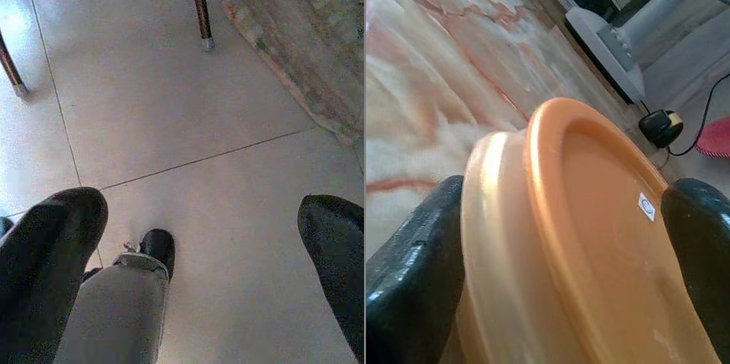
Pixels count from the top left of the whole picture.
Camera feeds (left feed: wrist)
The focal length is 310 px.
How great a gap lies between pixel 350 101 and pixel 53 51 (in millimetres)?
647

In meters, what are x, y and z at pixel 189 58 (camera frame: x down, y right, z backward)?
(-0.265, 0.015, -0.652)

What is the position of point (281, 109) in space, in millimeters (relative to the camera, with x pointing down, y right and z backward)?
(-156, 215, -662)

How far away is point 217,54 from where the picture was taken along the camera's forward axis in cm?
65.7

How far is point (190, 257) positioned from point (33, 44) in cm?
55.4

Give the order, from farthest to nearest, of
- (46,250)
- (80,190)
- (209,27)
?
(209,27) → (80,190) → (46,250)

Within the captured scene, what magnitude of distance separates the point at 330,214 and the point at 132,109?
59.5 centimetres

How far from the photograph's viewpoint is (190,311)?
62.8 centimetres

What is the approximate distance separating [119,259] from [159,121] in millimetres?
397

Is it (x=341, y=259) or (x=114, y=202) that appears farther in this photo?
(x=114, y=202)

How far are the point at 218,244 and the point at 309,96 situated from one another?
1.230 feet

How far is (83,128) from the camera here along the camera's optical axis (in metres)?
0.632

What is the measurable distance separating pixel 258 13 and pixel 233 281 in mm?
575

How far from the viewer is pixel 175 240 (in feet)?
2.079

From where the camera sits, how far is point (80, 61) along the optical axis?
639 millimetres

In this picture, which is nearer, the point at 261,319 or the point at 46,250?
the point at 46,250

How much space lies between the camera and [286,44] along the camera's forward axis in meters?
0.667

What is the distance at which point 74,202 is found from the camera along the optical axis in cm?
8.2

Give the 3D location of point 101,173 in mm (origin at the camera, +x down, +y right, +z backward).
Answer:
(-18, -165, -631)

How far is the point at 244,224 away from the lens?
0.643 m

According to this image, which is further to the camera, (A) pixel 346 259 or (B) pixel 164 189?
(B) pixel 164 189

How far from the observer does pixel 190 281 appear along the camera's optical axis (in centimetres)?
63.1

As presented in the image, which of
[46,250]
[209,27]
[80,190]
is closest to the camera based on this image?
[46,250]
